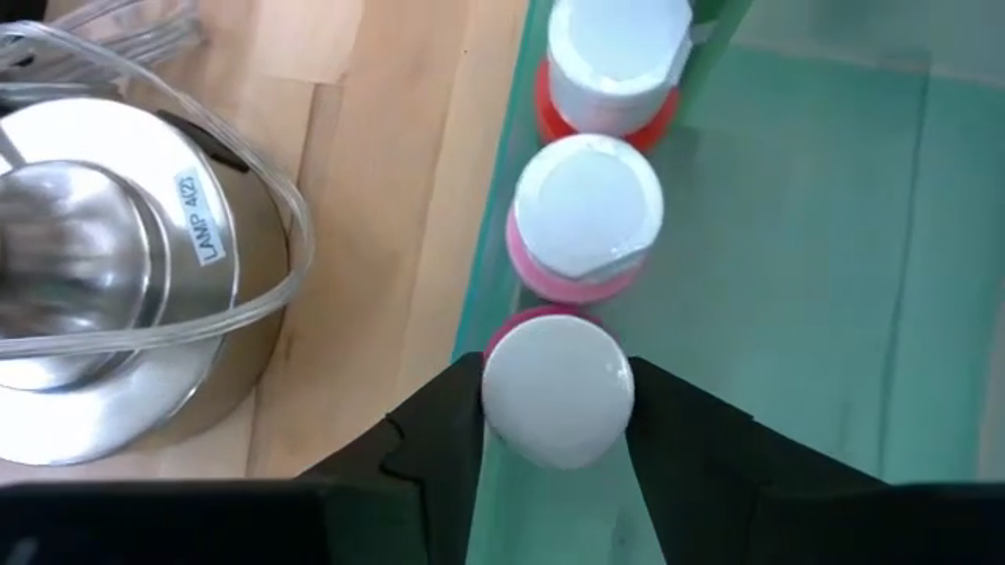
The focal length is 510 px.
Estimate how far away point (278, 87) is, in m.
0.207
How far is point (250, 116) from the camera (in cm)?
20.7
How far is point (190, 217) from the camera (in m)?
0.168
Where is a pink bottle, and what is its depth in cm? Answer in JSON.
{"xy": [584, 212], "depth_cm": 8.9}
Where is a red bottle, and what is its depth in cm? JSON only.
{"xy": [617, 63], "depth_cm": 8.9}
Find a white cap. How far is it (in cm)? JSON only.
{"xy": [559, 390], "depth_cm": 8.8}
